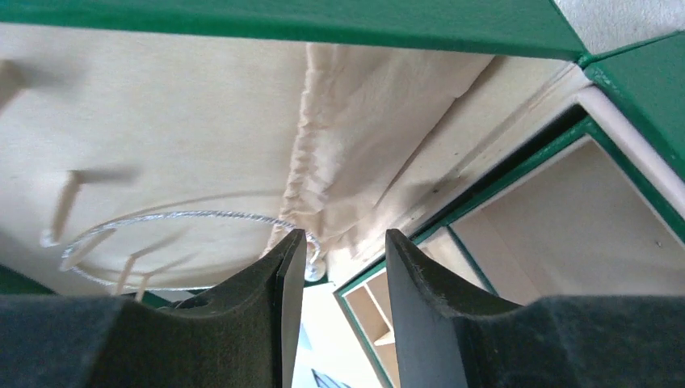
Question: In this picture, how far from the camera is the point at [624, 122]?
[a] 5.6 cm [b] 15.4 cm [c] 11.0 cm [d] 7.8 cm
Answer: d

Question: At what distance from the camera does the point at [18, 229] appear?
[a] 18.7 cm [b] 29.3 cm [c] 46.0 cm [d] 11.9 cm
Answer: d

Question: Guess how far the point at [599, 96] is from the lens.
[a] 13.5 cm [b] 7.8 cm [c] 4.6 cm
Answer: b

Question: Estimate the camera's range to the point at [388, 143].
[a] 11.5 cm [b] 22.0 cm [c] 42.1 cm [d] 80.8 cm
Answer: a

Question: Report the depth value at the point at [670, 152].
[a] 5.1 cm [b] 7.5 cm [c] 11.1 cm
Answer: b

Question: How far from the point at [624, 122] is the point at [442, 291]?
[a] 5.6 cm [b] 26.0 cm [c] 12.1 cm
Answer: a

